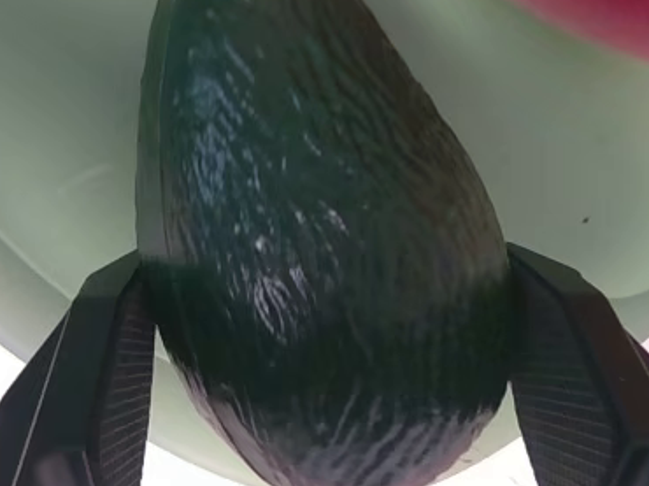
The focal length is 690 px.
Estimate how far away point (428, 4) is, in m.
0.126
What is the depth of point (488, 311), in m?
0.097
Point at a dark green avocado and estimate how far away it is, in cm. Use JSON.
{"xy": [300, 157], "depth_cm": 8.7}
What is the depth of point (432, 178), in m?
0.091
